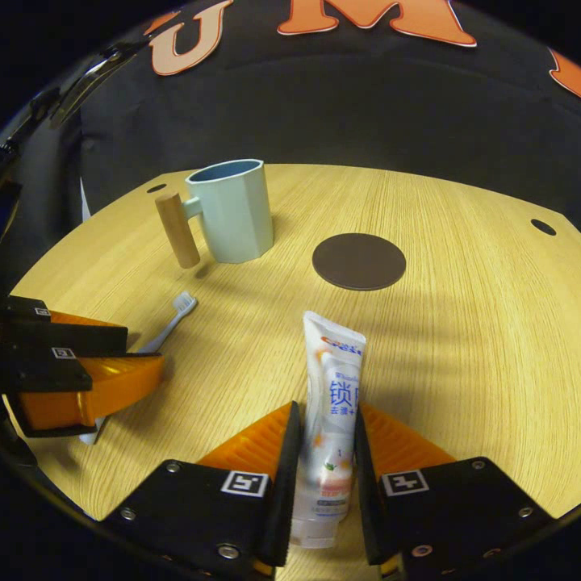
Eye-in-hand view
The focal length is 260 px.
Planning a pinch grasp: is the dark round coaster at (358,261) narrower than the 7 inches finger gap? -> Yes
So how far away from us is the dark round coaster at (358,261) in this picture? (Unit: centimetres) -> Approximately 23.7 centimetres
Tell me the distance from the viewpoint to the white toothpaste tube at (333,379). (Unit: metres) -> Approximately 0.126 metres
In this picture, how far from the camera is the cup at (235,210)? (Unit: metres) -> Approximately 0.199 metres
